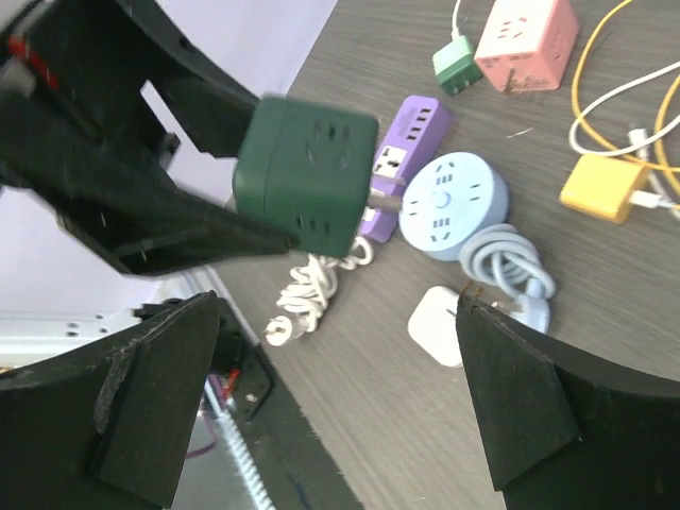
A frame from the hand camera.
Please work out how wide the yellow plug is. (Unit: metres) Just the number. 0.043
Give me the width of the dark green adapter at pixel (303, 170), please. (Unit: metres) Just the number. 0.055
